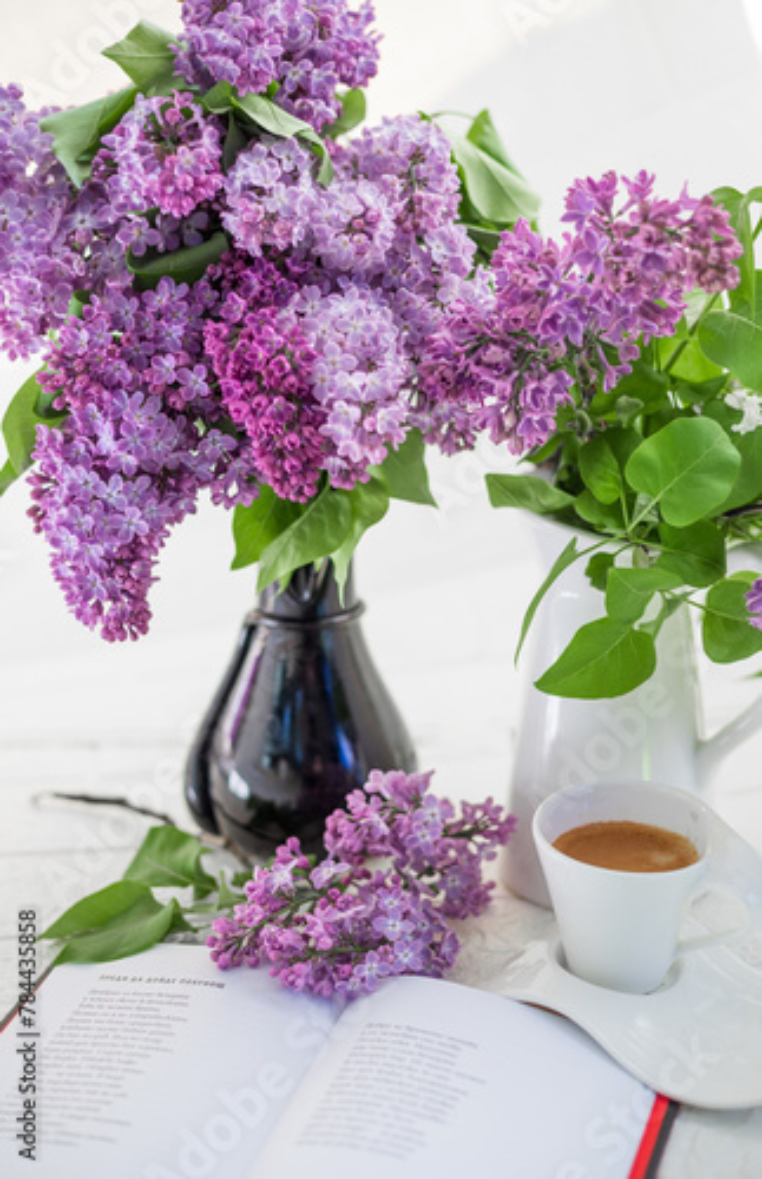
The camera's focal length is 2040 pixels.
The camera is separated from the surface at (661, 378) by 87 cm.
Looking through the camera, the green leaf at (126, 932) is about 96 cm away.
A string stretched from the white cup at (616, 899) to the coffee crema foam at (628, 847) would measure 5 cm.
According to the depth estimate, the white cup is 88 cm from the camera.
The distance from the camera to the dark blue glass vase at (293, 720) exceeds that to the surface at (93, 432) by 19 cm.
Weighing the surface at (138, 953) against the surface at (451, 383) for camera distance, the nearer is the surface at (451, 383).
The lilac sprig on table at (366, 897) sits 92 cm from the camera.
